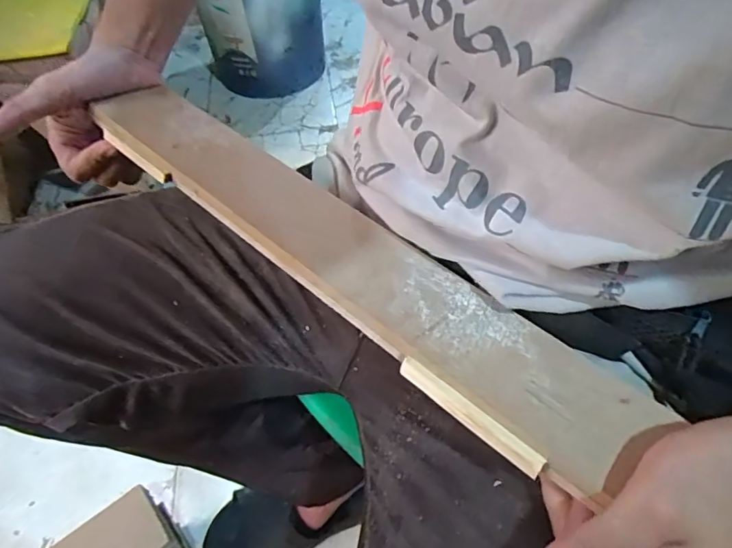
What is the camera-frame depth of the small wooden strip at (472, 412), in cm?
23.9
